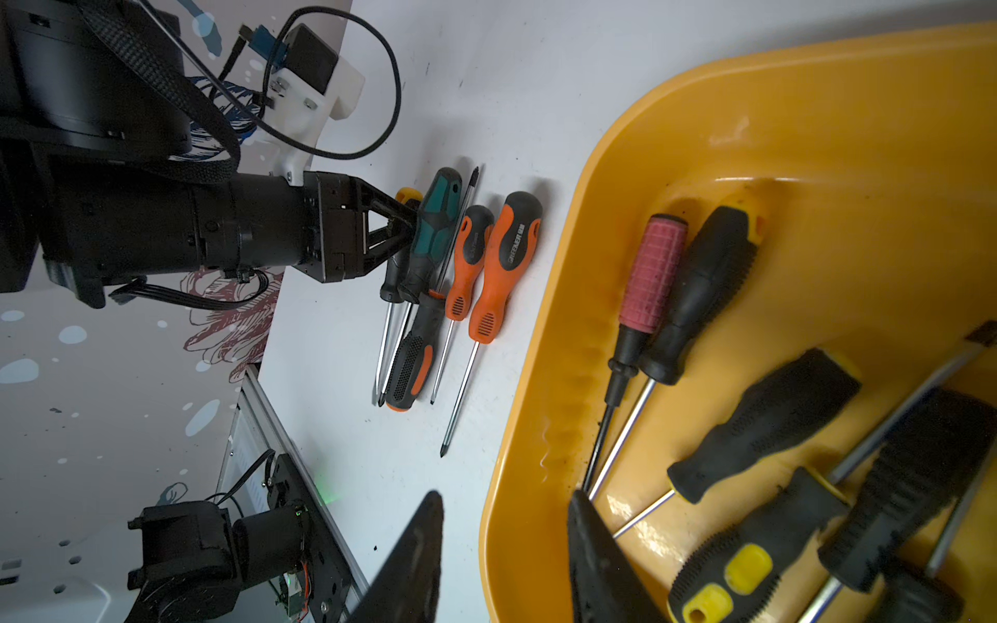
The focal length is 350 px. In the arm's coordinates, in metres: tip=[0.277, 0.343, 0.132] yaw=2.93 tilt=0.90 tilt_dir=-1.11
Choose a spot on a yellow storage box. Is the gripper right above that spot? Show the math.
Yellow storage box: pixel (540, 378)
Where the gripper would land: (637, 447)
Error right in the image ≈ -0.025 m
Error up in the image ≈ 0.034 m
Image right, in the arm's axes = (cos(yaw), sin(yaw)) = (cos(2.93), sin(2.93)) = (-0.978, 0.210)
Image up, in the arm's axes = (-sin(yaw), cos(yaw)) = (-0.210, -0.978)
Move = error right × image right + error up × image up = -0.025 × (-0.978, 0.210) + 0.034 × (-0.210, -0.978) = (0.017, -0.039) m
Goal = tip + move = (0.277, 0.343) + (0.017, -0.039) = (0.294, 0.304) m
Length of the move = √(0.017² + (-0.039)²) = 0.043 m
Lined up (within 0.02 m)? 0.043 ≥ 0.02, so no
